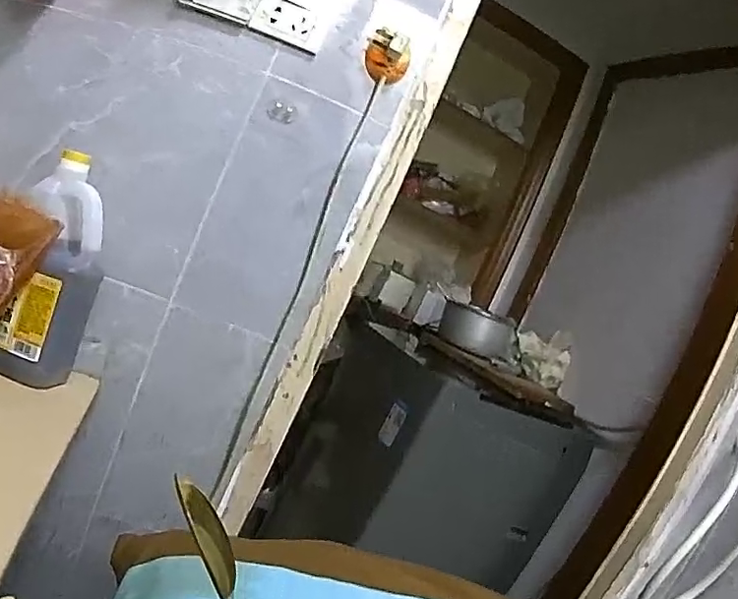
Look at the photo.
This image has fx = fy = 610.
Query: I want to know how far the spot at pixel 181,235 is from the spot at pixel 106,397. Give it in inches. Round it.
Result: 9 in
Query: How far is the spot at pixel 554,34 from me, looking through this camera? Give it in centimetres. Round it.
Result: 205 cm
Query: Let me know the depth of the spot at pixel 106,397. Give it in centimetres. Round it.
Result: 68 cm
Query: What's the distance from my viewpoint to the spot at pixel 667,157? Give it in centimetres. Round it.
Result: 159 cm
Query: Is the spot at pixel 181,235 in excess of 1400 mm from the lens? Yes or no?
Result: No
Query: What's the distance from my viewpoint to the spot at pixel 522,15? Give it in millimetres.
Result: 2016 mm
